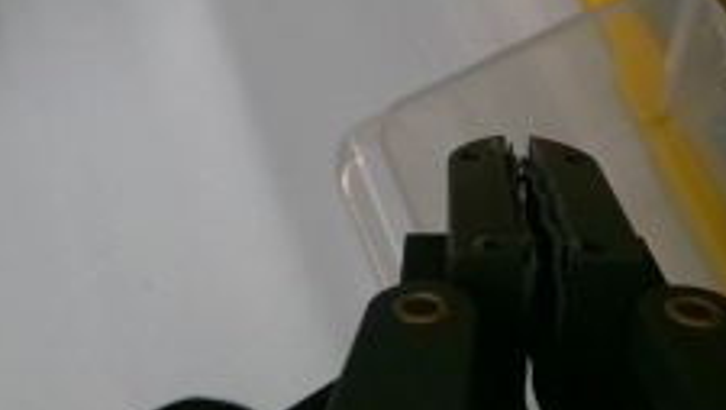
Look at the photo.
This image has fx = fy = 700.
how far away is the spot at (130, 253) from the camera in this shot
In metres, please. 0.264 metres.
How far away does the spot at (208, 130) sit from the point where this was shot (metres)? 0.267 metres.
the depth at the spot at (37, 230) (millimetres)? 277 millimetres.
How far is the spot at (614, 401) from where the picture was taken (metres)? 0.075 metres.
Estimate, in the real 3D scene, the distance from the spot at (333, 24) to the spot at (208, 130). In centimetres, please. 6.1 centimetres.
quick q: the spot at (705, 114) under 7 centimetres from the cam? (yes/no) No.
